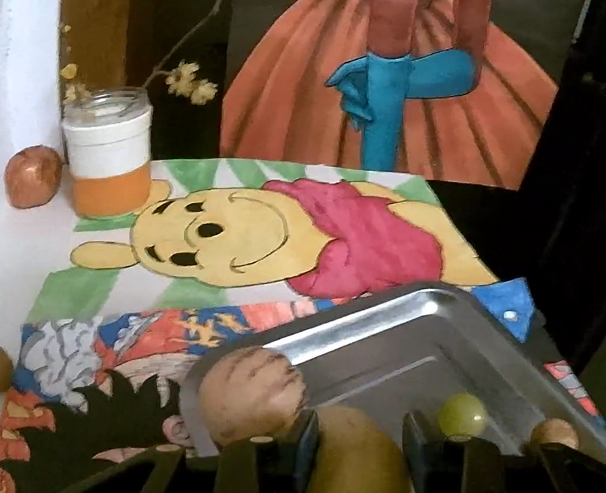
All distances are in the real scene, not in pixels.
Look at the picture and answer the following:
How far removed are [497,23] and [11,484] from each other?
0.830 m

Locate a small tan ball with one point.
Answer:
(556, 433)

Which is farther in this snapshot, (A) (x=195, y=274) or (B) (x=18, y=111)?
(B) (x=18, y=111)

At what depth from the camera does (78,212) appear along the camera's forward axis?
0.379 metres

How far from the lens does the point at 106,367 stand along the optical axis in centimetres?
23.2

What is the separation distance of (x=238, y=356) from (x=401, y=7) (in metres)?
0.617

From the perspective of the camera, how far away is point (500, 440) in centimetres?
20.2

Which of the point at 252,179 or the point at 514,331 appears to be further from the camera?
the point at 252,179

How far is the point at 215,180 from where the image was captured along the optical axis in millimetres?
438

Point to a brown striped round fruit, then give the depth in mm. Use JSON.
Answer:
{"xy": [252, 397], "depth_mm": 175}

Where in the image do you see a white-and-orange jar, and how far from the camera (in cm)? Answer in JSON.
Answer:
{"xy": [108, 159], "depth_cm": 34.3}

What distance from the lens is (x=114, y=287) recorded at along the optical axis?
0.296 meters

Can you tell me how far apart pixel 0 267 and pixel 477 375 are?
382 mm

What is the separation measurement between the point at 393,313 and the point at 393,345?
0.024m

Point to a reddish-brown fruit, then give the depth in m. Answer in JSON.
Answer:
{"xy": [33, 177], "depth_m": 0.361}

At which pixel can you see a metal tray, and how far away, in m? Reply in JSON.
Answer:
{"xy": [414, 333], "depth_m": 0.268}

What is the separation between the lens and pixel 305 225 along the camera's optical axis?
38.8 centimetres

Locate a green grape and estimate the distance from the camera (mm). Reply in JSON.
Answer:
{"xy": [463, 414], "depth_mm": 196}

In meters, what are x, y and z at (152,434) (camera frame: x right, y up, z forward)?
(-0.082, -0.094, 0.199)

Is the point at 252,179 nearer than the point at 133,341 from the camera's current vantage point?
No

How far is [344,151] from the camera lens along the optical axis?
2.387ft

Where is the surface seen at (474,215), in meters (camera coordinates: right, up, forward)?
(0.353, 0.072, 0.840)

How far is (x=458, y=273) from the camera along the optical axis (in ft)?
1.171
